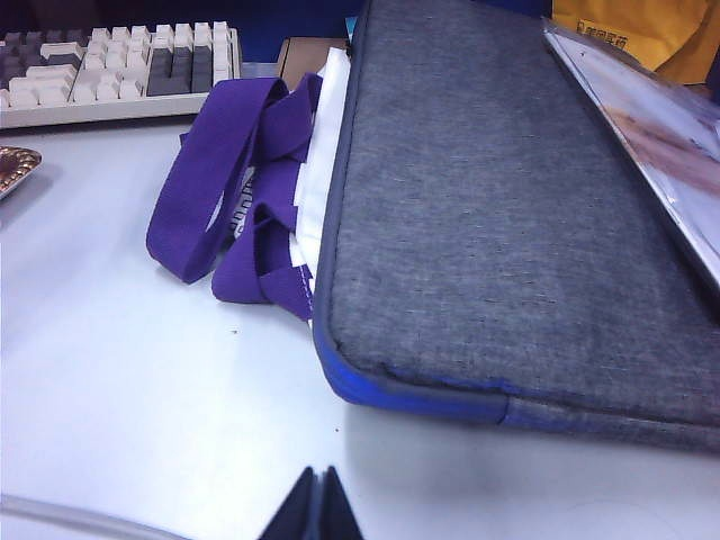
[request] Compared with point x=104, y=444, is point x=248, y=245 farther from the camera? Answer yes or no.
[reply] Yes.
[request] Looking at this photo, is point x=20, y=414 or point x=451, y=155 farther from where the picture was taken?
[reply] point x=451, y=155
[request] Calculate the distance from point x=608, y=98 to point x=451, y=155. (in cm) A rough figure will do. Leave out the unit.
[reply] 13
[request] Between point x=425, y=219 and point x=248, y=245, what's the distance, in cm? A rough figure will do. Leave out the unit.
[reply] 10
[request] How long would a straight line from point x=20, y=414 to point x=62, y=51 be, in cm? A rough figure will do. Leave out the unit.
[reply] 41
